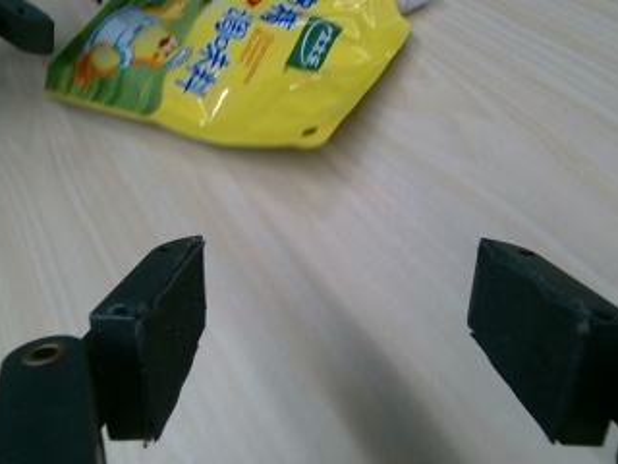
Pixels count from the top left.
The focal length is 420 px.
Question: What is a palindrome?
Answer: A palindrome is a word or phrase that reads the same forwards and backwards, such as "level".

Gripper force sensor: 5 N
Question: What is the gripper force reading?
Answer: 5 newtons

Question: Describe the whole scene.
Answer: A pale, wood-grained surface fills most of the view, with a shiny yellow and green packet lying near the top. The packet has blue Chinese characters and a cartoon chicken on it. Two black gripper jaws reach in from the lower left and right, with nothing between them.

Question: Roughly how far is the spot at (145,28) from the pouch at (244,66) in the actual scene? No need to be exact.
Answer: 7 centimetres

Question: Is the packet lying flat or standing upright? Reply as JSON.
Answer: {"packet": "lying flat"}

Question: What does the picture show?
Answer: It shows a robot gripper's open black jaws over a light wood-grained surface, with a yellow printed packet beyond them.

